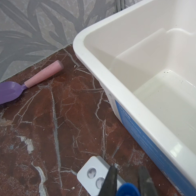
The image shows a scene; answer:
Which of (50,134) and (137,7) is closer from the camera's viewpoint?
(137,7)

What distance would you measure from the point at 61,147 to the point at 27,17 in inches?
15.03

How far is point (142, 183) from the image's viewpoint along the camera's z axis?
7.3 centimetres

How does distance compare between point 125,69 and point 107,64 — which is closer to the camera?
point 107,64

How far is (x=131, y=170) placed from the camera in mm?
237

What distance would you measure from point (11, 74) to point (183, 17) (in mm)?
544

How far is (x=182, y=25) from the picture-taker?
0.241 metres

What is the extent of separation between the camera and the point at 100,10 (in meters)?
0.549

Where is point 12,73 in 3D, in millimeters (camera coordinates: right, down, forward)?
(-280, -79, 531)

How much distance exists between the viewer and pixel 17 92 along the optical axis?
0.392 m

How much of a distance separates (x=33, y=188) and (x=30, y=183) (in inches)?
0.42

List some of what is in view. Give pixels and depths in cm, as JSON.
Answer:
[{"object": "purple scoop", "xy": [0, 94], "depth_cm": 38.9}]

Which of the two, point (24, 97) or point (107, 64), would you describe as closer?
point (107, 64)

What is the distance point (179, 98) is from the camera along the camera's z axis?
0.278 meters

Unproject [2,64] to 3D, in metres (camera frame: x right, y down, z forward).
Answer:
(-0.291, -0.101, 0.501)

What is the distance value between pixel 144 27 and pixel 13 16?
1.299 ft

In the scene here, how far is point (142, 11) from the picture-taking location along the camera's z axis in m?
0.199

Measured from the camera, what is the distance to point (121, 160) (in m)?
0.250
